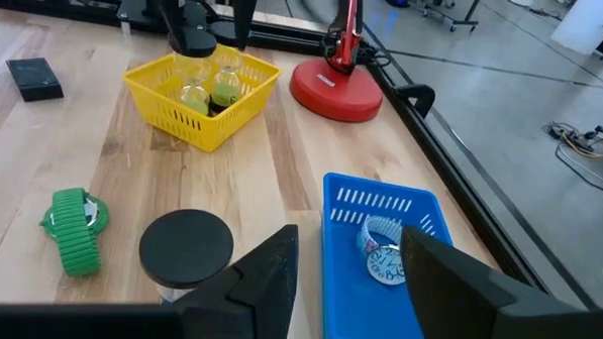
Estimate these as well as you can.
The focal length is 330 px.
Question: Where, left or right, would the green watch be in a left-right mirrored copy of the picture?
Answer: right

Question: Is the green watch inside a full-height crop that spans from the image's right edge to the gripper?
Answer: no

